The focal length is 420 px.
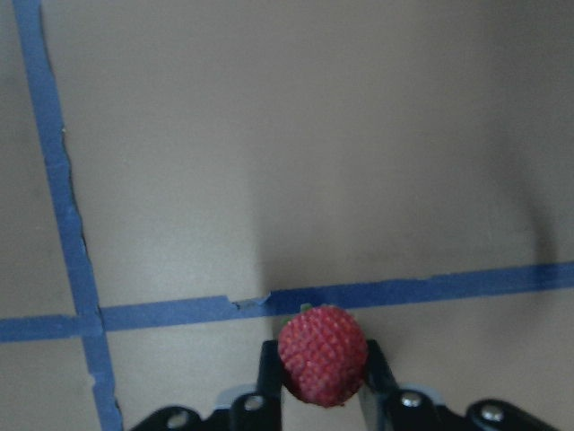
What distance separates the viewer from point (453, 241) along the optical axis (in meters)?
0.149

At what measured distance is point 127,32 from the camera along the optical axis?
141 mm

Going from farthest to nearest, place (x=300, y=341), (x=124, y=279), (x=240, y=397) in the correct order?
1. (x=124, y=279)
2. (x=300, y=341)
3. (x=240, y=397)

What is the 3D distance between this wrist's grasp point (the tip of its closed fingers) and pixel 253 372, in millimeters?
26

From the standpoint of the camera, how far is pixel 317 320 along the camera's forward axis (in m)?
0.139

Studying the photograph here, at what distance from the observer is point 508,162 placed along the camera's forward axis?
14.3 cm

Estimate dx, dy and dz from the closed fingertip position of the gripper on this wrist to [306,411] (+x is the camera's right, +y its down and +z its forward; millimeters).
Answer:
(-5, 18, 3)

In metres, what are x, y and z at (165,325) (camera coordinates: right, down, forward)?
(-0.047, 0.041, 0.159)

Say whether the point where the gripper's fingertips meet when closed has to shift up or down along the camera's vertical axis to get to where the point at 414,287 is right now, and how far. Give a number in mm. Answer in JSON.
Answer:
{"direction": "up", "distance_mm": 32}

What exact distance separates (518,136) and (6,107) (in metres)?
0.179

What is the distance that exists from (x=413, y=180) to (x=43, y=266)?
140 millimetres

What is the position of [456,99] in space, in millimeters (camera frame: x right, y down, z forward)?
(56, -40, 140)

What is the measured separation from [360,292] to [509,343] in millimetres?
59

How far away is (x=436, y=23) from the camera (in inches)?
5.35

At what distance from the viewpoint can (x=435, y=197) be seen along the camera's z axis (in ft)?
0.479

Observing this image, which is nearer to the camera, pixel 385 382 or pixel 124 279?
pixel 385 382

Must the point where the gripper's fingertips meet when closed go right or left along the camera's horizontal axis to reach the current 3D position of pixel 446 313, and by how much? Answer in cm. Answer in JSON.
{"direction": "right", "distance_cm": 4.6}

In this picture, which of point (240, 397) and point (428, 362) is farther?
point (428, 362)

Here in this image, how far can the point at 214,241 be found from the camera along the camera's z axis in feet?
0.500

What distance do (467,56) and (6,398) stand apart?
0.217 metres

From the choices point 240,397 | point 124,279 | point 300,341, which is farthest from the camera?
point 124,279

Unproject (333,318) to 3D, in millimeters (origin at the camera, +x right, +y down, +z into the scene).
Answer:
(15, 34, 139)

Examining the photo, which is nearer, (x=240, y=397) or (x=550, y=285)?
(x=240, y=397)

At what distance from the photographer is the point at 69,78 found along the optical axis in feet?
0.474

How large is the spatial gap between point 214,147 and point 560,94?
0.387 feet

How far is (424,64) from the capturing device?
13.8 cm

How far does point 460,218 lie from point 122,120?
0.407 feet
